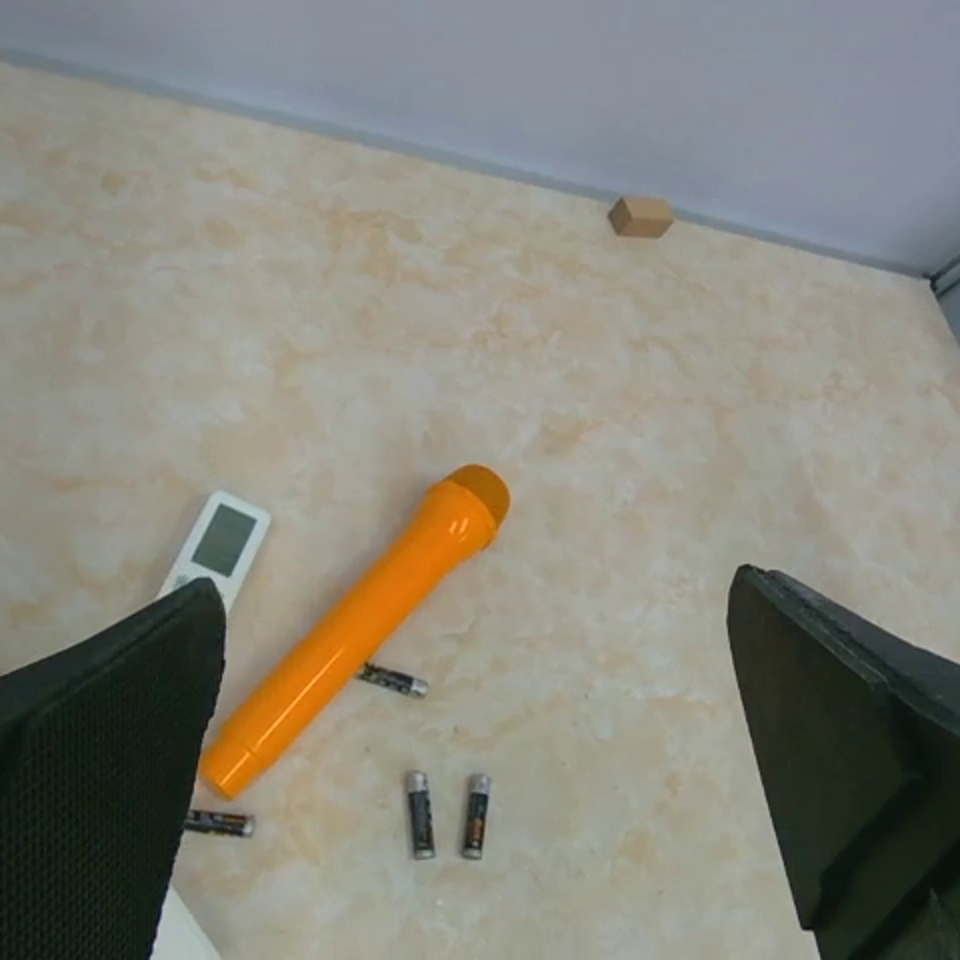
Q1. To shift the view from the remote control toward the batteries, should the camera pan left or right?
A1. right

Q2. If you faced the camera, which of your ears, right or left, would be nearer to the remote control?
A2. right

